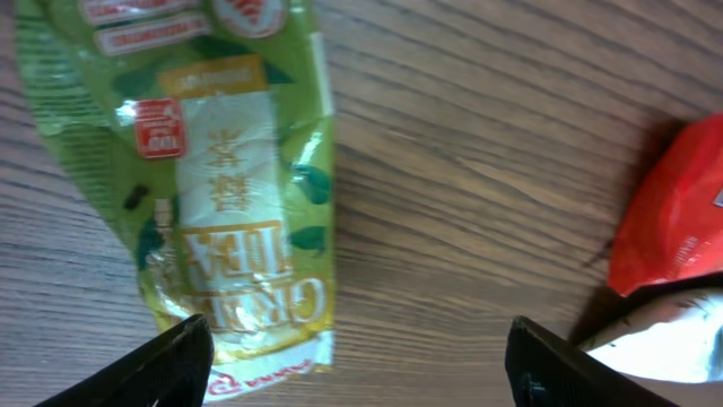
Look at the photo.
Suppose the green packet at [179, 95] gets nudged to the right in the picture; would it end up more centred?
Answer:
yes
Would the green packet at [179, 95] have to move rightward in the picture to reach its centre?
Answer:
yes
